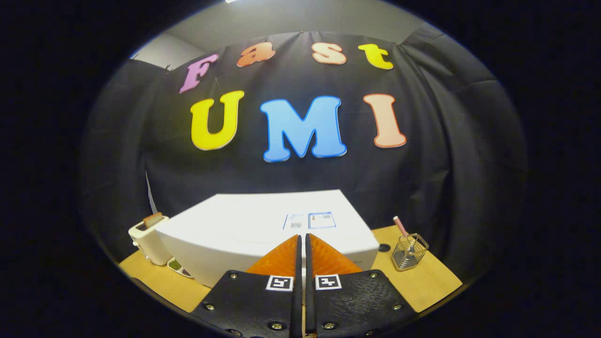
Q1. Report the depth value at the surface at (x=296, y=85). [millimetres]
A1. Approximately 599 millimetres.

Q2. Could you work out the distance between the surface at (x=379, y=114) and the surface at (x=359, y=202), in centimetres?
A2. Around 47.3 centimetres.

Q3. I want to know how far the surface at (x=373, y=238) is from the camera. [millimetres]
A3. That's 179 millimetres.

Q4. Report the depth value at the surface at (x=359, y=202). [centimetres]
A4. The camera is 64.7 centimetres from the surface at (x=359, y=202).

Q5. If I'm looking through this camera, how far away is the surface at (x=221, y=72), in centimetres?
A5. Estimated at 58.5 centimetres.

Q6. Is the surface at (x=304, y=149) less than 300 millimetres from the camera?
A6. No

